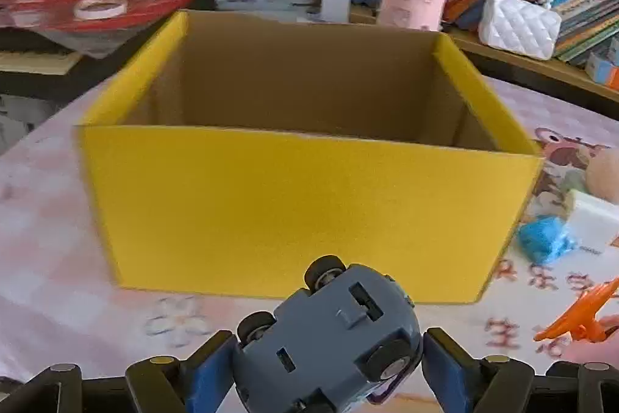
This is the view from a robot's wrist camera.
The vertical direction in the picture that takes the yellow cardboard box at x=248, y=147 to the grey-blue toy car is down.
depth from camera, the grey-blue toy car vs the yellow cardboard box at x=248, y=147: closer
